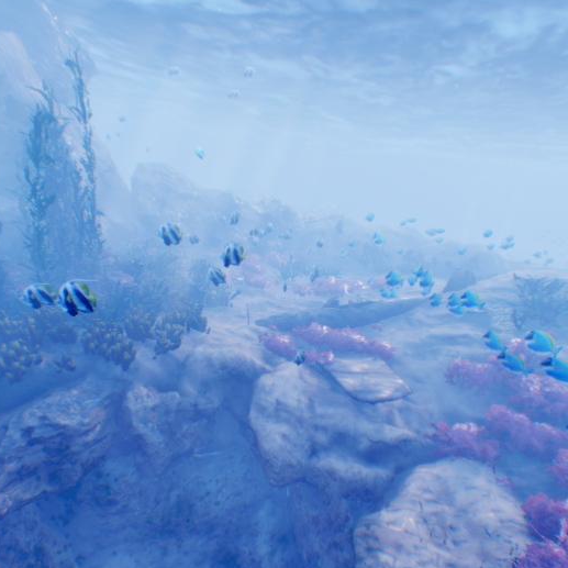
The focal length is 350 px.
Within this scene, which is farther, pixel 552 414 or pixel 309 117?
pixel 309 117

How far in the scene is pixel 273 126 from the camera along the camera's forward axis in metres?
55.2

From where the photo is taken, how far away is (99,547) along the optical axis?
9.14 m

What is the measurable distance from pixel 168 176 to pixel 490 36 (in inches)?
779

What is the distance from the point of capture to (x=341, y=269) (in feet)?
77.8

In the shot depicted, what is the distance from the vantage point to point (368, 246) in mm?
25683

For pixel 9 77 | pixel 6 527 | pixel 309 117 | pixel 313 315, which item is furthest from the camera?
pixel 309 117

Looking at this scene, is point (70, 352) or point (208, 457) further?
point (208, 457)

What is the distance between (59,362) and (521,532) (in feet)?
36.6

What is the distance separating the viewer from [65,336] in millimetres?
9757

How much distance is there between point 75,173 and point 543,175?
86.4 metres

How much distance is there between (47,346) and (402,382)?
9.86 m

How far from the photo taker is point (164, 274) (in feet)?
54.9

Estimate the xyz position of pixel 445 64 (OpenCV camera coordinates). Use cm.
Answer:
(895, -1207, 2028)

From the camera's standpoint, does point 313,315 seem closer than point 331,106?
Yes

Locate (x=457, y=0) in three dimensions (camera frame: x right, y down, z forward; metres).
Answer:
(6.47, -10.49, 13.81)

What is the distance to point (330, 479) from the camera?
28.1 ft

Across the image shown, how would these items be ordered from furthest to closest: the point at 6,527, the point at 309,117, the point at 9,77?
the point at 309,117
the point at 9,77
the point at 6,527

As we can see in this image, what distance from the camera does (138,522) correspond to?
921 cm

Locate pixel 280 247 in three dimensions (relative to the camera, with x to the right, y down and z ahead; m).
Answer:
(-0.23, -2.57, 26.06)

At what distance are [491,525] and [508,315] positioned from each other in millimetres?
9271

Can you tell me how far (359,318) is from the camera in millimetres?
15014

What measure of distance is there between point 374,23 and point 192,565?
877 inches
